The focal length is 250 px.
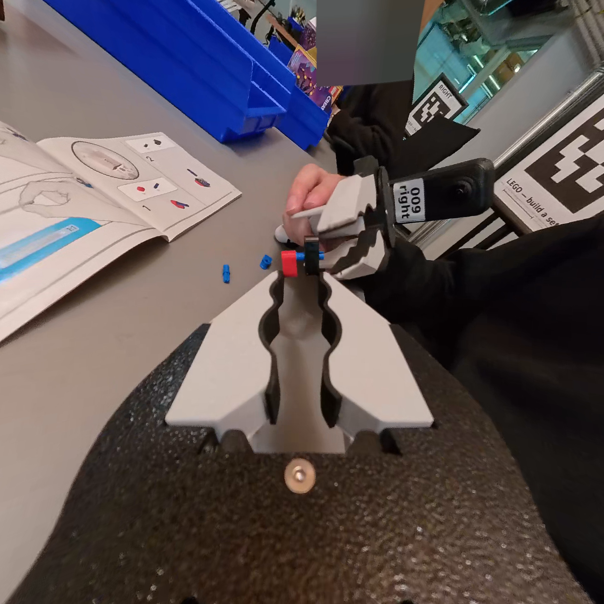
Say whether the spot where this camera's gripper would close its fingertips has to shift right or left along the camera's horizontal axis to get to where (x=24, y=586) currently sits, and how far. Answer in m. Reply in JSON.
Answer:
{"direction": "left", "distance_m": 0.045}

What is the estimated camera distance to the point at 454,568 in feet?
0.13

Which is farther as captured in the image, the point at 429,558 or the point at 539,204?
the point at 539,204

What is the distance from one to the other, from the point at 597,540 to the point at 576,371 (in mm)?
113

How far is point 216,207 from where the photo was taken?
256 millimetres

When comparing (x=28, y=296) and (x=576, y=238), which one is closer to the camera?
(x=28, y=296)

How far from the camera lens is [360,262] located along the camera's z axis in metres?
0.16

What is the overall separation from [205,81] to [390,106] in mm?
796

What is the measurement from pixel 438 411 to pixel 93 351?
0.501ft

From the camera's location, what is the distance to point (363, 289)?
1.124 feet

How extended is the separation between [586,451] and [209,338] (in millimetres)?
254

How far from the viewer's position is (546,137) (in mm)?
554

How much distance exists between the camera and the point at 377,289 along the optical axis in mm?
340

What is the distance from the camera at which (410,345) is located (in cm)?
8.7

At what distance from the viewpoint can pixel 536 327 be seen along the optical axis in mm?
252

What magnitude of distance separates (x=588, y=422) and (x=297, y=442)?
20.8 centimetres

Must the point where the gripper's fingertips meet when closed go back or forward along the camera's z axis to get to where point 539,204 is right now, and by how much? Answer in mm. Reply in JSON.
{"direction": "forward", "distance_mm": 401}

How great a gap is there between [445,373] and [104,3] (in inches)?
19.27

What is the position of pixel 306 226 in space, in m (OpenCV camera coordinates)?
(0.004, -0.069, 0.231)

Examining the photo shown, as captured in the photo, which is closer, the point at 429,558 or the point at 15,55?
the point at 429,558

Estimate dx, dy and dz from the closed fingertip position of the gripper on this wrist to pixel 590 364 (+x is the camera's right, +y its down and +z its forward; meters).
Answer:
(0.232, 0.064, 0.051)

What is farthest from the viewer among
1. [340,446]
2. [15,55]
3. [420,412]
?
[15,55]

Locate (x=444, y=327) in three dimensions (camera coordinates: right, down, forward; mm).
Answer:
(203, 37, 362)

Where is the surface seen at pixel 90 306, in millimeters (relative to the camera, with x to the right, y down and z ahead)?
(-115, 3, 138)

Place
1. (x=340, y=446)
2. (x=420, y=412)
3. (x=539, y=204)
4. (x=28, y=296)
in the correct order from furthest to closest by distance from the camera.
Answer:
(x=539, y=204) → (x=340, y=446) → (x=28, y=296) → (x=420, y=412)

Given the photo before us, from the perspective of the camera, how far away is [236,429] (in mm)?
61

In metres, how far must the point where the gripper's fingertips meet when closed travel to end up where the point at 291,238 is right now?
0.12
